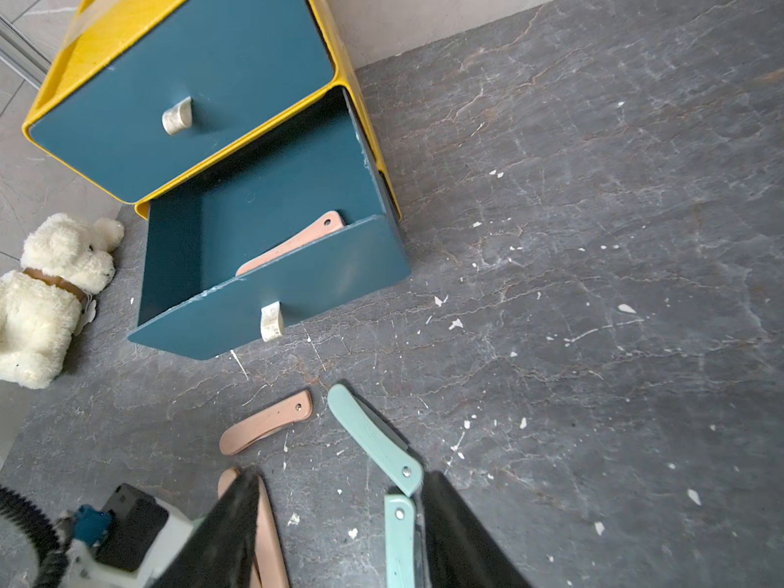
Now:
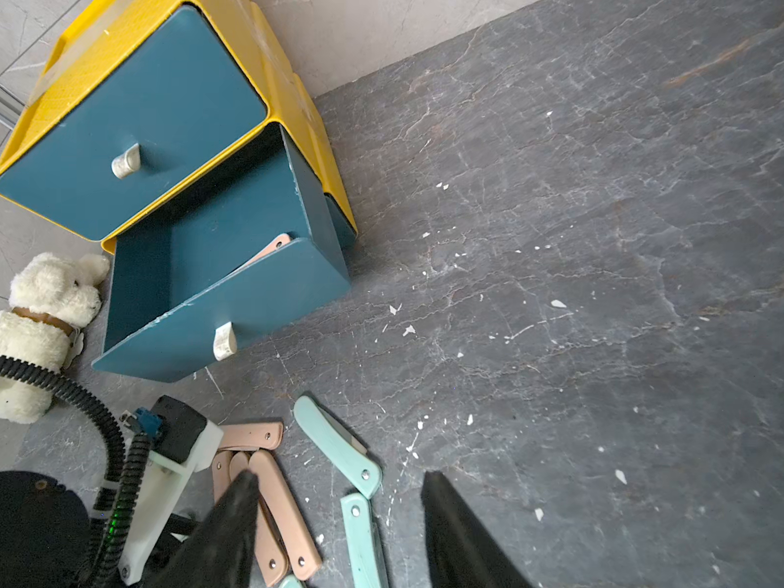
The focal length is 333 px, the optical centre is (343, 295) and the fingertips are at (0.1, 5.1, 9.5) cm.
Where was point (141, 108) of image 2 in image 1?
[198, 57]
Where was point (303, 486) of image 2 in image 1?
[335, 477]
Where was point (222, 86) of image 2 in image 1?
[289, 39]
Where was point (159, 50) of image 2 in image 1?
out of view
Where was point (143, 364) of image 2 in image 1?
[179, 339]
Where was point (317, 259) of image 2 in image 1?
[387, 241]
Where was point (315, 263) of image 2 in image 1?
[385, 245]
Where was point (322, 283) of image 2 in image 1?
[384, 267]
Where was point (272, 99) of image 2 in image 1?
[338, 60]
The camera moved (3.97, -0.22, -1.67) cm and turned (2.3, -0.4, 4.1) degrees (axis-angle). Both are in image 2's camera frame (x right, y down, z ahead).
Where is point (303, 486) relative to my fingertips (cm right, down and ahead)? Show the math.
Match in image 1: (335, 477)
Lens distortion: small
With the camera's turn undone = (335, 477) rotated by (-2.3, 0.4, -4.1) degrees = (351, 495)
Disparity in x = 351 - 303 = 48 px
Pixels from centre = 351 - 343 = 8 px
Depth = (focal length * move right - pixels from centre * move ahead) / disparity = (333 * 3.97 - 8 * (-1.67)) / 48 = (1322.01 - (-13.36)) / 48 = 1335.37 / 48 = 27.8 cm
Right of the camera: about -3.4 cm
Down from the camera: about 14.9 cm
Offset = (right, down, depth) - fingertips = (-3.4, 14.9, 27.8) - (0.1, 5.1, 9.5) = (-3.5, 9.8, 18.3) cm
If I closed now, would that point be between the fingertips? no
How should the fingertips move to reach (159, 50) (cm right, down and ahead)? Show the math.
Match in image 1: out of view, so can't triangulate
Depth: about 18.4 cm
Right of the camera: about -10.1 cm
Down from the camera: about -12.7 cm
Offset = (right, down, depth) - fingertips = (-10.1, -12.7, 18.4) - (0.1, 5.1, 9.5) = (-10.2, -17.8, 8.9) cm
If I closed now, would that point be between the fingertips? no
